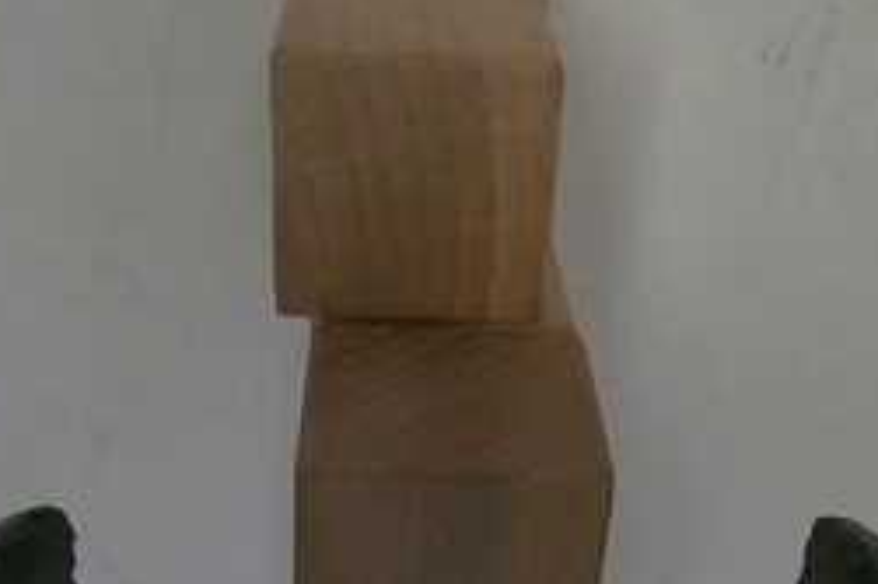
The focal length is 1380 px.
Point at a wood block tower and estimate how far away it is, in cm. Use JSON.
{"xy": [449, 536], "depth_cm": 13.0}
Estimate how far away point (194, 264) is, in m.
0.228
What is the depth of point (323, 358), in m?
0.144
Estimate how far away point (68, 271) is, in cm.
22.8
